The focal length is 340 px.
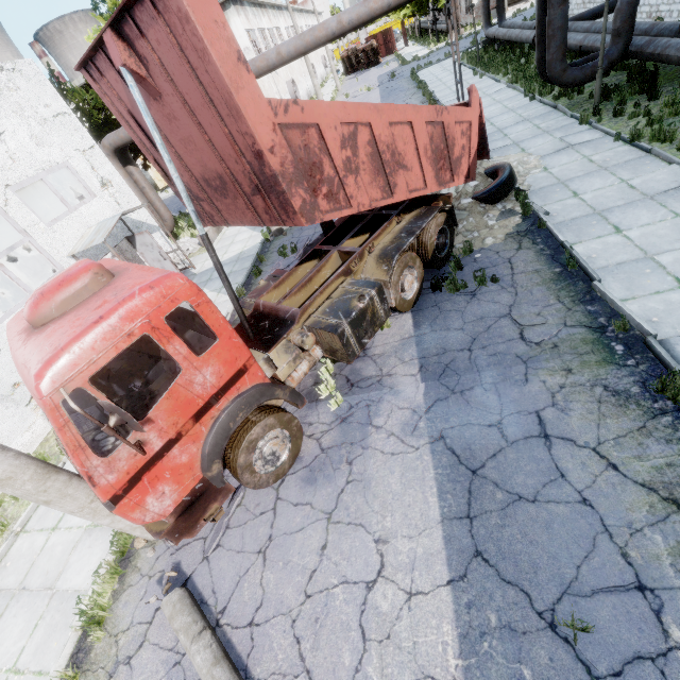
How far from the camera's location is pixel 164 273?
147 inches

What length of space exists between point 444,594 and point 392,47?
67169 millimetres

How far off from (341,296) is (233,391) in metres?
2.72

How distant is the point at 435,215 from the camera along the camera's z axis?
24.2 ft

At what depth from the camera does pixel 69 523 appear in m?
6.78

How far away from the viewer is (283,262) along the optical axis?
38.8 feet

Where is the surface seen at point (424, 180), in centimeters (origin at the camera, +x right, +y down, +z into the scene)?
(163, -308, 655)

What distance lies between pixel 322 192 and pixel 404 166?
6.89ft

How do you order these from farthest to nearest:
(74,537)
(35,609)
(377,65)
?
(377,65), (74,537), (35,609)

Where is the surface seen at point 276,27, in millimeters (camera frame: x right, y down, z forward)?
(-7135, -35317, 38375)

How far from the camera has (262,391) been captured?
479 cm

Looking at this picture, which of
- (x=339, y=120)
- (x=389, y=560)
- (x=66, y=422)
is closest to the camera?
(x=66, y=422)

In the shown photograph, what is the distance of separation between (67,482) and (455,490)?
5.24 meters

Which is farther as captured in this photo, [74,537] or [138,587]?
[74,537]

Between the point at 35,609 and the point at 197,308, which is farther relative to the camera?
the point at 35,609

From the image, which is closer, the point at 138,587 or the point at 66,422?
the point at 66,422

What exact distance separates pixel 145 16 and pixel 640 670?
7826 millimetres

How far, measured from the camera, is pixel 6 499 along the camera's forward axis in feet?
25.5

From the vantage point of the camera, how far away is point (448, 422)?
5.39 metres

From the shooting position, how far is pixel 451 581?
3.95 m

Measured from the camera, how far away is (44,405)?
309cm

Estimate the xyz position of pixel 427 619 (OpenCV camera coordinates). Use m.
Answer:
(0.98, 3.12, 3.79)

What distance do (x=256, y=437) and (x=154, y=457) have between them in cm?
146
